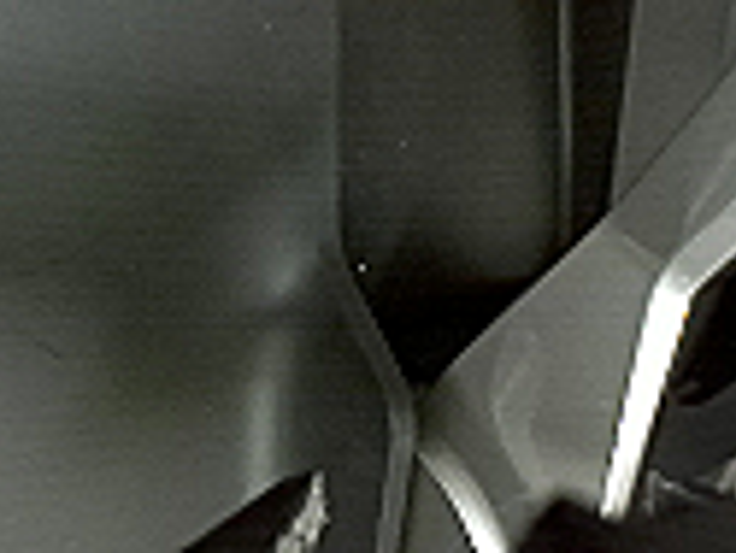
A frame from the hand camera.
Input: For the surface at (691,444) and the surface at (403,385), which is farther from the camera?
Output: The surface at (691,444).
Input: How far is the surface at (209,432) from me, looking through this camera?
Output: 179 mm.
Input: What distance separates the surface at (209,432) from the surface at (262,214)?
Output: 76 mm.
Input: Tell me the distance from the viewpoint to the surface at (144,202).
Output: 157 mm.
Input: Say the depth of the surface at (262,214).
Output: 179 mm.
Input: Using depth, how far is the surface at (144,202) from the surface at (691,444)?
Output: 230 mm.
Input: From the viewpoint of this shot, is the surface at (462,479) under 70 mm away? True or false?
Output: False.
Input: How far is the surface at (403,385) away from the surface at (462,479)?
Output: 39 mm.
